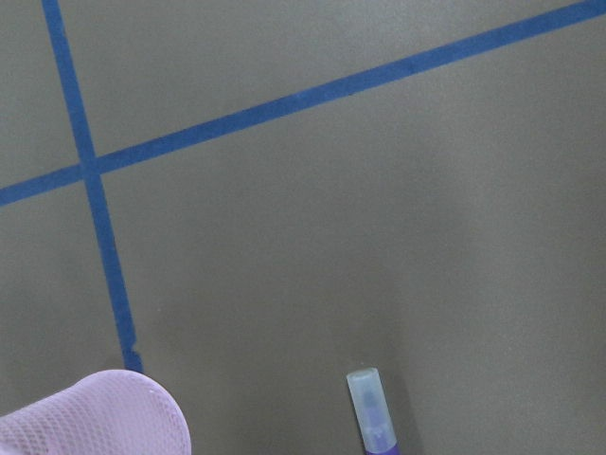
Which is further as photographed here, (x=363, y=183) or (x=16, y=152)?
(x=16, y=152)

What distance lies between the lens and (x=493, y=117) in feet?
0.722

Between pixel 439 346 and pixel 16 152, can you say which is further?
pixel 16 152

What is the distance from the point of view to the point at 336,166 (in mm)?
229

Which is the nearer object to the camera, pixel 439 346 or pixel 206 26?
pixel 439 346

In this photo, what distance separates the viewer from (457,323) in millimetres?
217

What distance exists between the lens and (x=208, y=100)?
241mm

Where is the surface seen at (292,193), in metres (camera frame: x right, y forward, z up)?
(-0.006, 0.232, 0.017)

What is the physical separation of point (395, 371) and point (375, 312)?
0.031 meters

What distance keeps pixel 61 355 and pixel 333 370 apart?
152mm

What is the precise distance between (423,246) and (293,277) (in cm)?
6.9

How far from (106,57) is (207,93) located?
0.215ft

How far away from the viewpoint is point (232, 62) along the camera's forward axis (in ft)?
0.789

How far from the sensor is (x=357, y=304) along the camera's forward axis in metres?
0.224

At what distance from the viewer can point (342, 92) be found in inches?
9.11

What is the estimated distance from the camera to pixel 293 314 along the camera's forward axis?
228mm

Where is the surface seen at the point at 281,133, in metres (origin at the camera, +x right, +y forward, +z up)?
(-0.012, 0.234, 0.050)

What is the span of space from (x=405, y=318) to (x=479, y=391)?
0.163 feet

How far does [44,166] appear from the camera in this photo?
9.92 inches

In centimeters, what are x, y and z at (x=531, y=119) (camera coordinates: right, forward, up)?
(11.4, 21.8, 5.3)

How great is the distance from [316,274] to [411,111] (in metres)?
0.098
